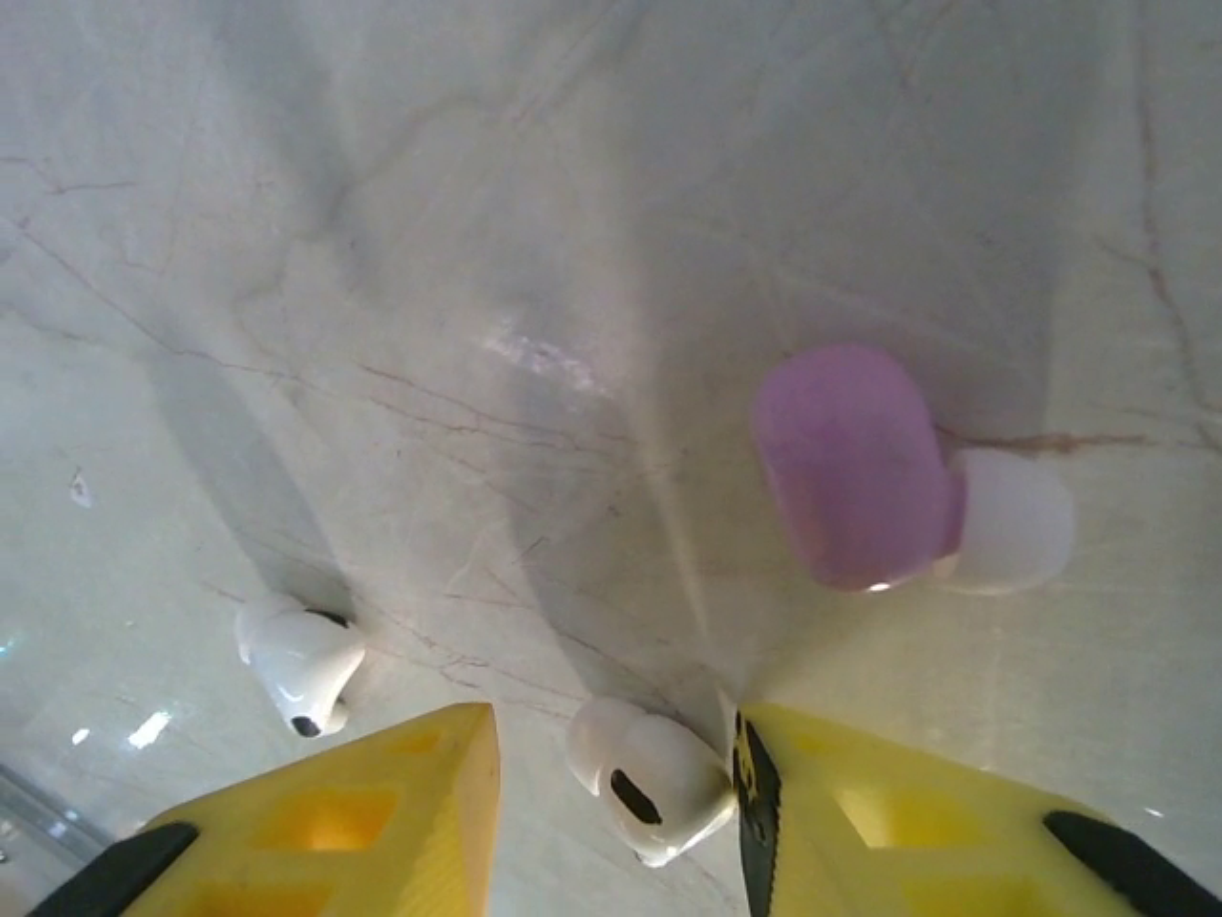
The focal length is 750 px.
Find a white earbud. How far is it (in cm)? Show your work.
Pixel: (650, 774)
Opposite edges: (596, 700), (701, 838)
Size in pixels = √((701 − 596)² + (838 − 700)²) = 173 px
True size ≈ 2.2 cm
Distance from the camera = focal length × true size / size in pixels = 750 × 2.2 / 173 = 9.5 cm
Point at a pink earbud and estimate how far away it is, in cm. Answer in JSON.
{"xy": [854, 465], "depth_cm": 5.8}
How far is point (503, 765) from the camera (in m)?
0.123
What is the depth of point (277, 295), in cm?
9.5
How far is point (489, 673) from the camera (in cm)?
11.3
